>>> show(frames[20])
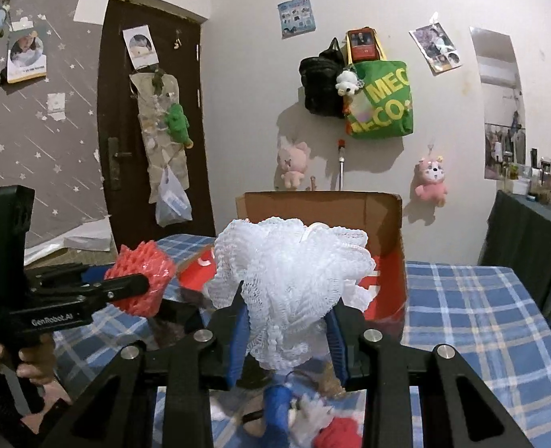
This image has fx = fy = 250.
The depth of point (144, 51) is 102.7 centimetres.
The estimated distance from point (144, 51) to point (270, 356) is 159.6 centimetres.
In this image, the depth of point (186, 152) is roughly 149.7 centimetres.
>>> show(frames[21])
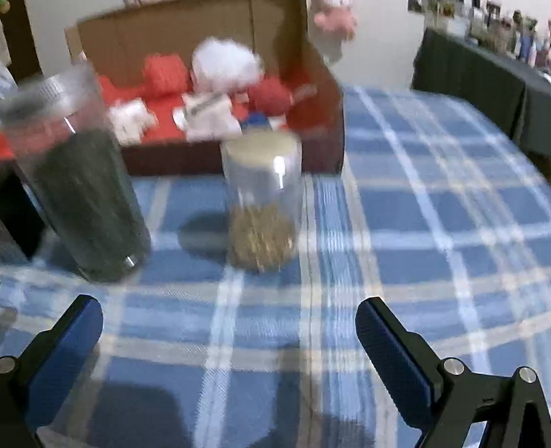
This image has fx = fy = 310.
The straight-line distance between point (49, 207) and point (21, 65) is 152.2 centimetres.
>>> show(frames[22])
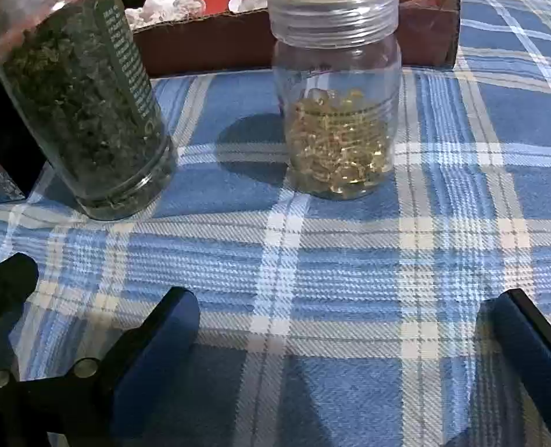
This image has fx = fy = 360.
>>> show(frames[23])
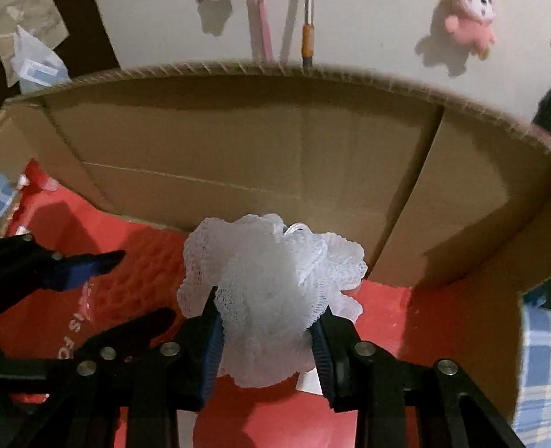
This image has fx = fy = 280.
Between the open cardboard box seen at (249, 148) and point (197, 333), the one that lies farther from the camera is the open cardboard box seen at (249, 148).
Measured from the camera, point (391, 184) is 10.9 centimetres away.
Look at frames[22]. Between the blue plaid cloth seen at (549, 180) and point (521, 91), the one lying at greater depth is point (521, 91).
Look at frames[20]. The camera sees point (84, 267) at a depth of 18.7 centimetres.
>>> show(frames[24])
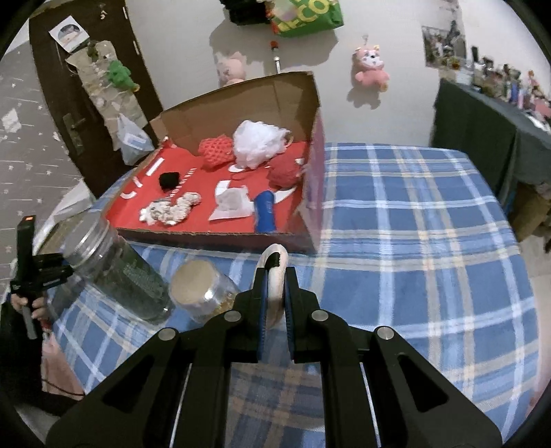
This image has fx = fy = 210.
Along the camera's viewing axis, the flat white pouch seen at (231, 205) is 27.6 centimetres out.
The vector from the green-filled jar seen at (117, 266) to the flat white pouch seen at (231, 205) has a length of 16.6 centimetres.
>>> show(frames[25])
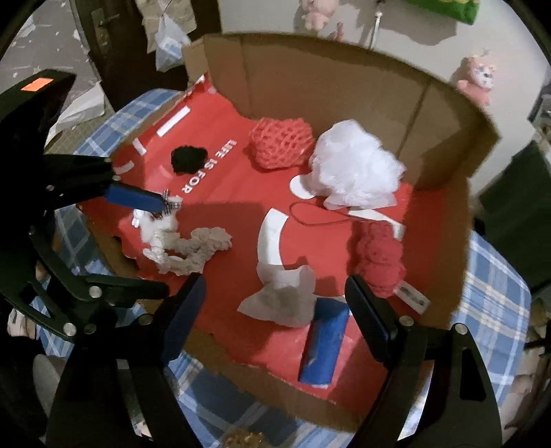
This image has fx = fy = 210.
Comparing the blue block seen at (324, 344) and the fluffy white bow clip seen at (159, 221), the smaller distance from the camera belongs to the blue block.
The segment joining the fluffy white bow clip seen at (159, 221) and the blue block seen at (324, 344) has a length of 19.9 centimetres.
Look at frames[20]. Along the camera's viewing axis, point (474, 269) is 38.5 centimetres out.
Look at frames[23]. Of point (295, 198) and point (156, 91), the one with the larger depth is point (295, 198).
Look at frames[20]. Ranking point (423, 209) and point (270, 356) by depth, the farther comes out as point (423, 209).
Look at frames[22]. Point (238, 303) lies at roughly 11.8 centimetres from the camera.
